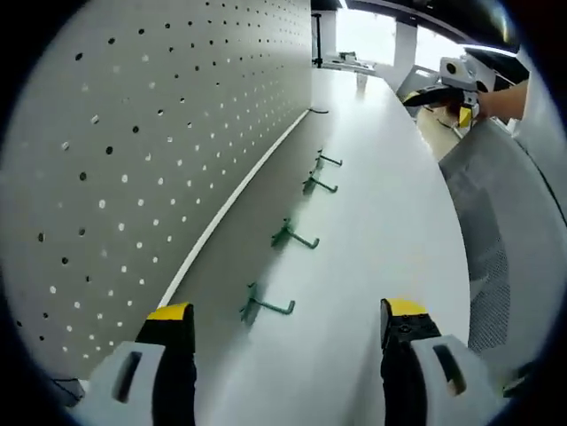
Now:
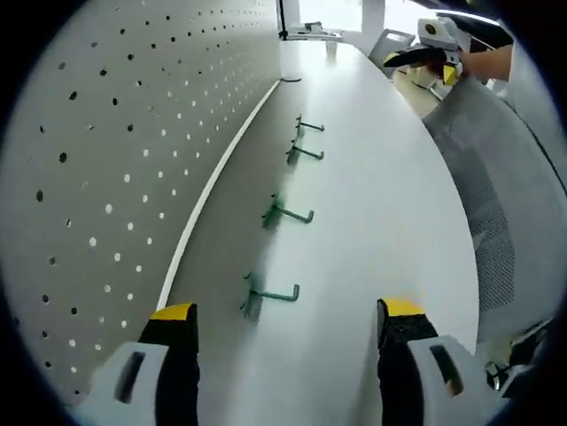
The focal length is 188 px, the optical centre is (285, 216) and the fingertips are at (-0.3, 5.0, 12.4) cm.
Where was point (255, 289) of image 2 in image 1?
[255, 298]
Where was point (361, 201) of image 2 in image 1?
[366, 234]
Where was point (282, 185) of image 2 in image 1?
[295, 211]
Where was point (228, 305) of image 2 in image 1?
[228, 308]
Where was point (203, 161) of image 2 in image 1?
[225, 179]
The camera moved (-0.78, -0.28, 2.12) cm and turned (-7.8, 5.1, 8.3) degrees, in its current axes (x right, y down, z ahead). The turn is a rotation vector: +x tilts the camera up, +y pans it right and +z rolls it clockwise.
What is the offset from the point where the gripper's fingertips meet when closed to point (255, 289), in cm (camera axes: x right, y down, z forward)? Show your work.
Match in image 1: (255, 298)
Lens distortion: too large to triangulate
Depth by eye ≈ 15.4 cm
Right of the camera ≈ -2.6 cm
Down from the camera ≈ 6.3 cm
Offset = (right, down, depth) - fingertips = (-2.6, 6.3, 15.4) - (-0.3, 5.0, 12.4) = (-2.3, 1.3, 3.0) cm
Between the fingers? no
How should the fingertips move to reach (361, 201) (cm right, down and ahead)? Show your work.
Match in image 1: (366, 234)
Lens distortion: small
Corrected for the turn = (366, 234) rotated by (7.8, -5.1, -8.3) degrees = (347, 198)
Shift in x = 347 - 361 = -14 px
Pixels from centre = 347 - 285 = 62 px
Depth = (focal length · move right - pixels from centre · move ahead) / shift = (188 · (-0.78) - 62 · 2.12) / (-14) = (-146.64 - 131.44) / (-14) = -278.08 / (-14) = 19.9 cm
Right of the camera ≈ 8.6 cm
Down from the camera ≈ -1.8 cm
Offset = (right, down, depth) - fingertips = (8.6, -1.8, 19.9) - (-0.3, 5.0, 12.4) = (8.9, -6.8, 7.5) cm
Between the fingers? no
